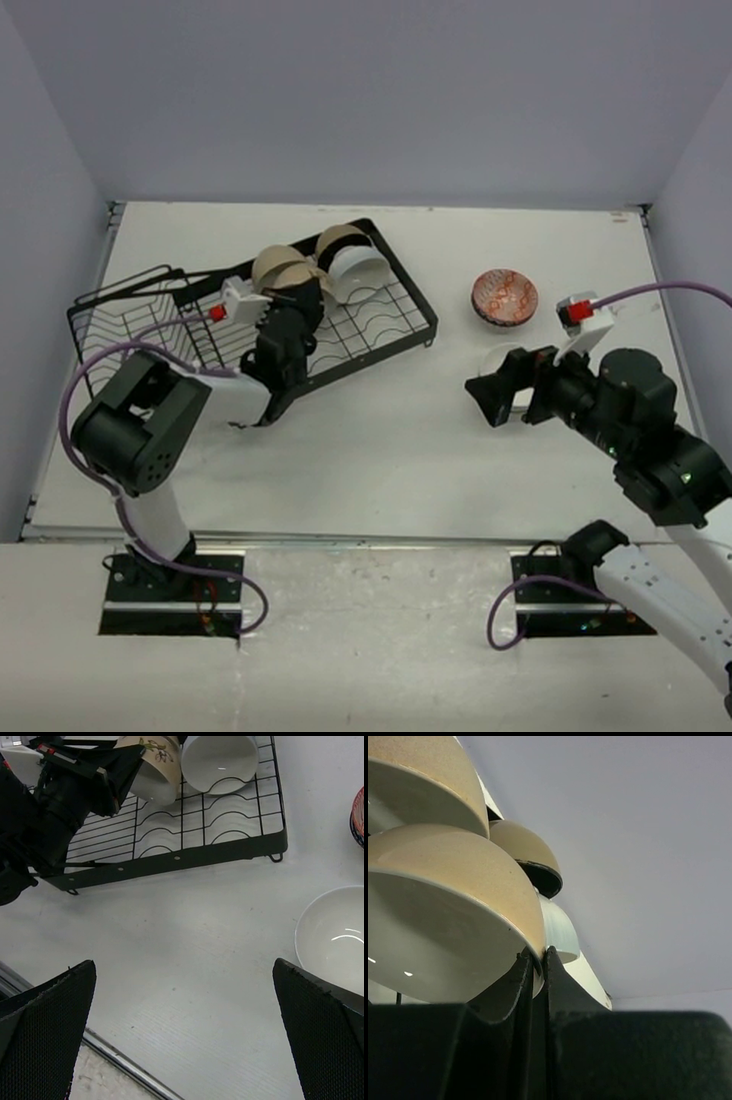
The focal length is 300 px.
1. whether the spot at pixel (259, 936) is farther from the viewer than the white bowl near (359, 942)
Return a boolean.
true
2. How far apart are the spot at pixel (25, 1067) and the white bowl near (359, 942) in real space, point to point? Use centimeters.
35.6 cm
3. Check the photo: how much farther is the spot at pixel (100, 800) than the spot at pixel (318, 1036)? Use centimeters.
28.3 cm
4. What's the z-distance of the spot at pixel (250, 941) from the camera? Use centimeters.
40.3 cm
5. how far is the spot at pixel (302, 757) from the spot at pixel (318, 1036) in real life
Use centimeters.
49.7 cm
